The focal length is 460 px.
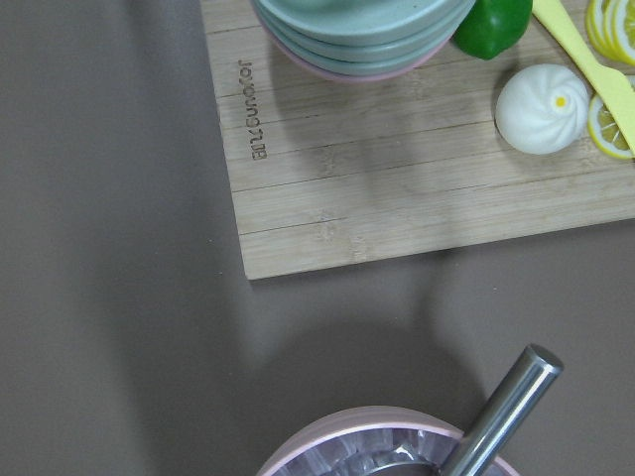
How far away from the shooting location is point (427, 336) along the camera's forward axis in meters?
0.350

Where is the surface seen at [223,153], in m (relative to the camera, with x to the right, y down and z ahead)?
(-0.071, -0.062, 0.342)

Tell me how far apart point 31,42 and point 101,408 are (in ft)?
0.912

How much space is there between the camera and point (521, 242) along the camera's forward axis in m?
0.348

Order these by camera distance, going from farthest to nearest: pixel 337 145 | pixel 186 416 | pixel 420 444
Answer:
pixel 186 416, pixel 337 145, pixel 420 444

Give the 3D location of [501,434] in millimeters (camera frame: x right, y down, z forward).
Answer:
(93, 101, 232)

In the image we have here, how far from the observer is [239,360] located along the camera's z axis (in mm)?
348

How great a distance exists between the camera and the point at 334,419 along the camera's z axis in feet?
0.913

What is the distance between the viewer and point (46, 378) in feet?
1.134

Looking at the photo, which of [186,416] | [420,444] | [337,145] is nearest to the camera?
[420,444]

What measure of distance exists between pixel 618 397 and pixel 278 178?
0.311 m

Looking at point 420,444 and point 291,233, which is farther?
point 291,233

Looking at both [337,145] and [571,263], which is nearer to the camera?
[337,145]

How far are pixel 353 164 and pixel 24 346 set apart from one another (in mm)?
282

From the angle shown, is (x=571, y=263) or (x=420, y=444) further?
(x=571, y=263)

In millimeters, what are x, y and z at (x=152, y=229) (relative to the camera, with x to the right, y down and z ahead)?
(-124, -5, 343)

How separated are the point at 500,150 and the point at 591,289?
130 mm

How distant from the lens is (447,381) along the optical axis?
35.1 centimetres

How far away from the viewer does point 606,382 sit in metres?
0.354

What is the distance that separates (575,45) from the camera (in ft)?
1.057

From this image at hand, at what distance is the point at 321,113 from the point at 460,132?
0.329 ft

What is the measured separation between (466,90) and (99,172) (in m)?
0.275

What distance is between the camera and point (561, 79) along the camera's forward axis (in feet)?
0.973
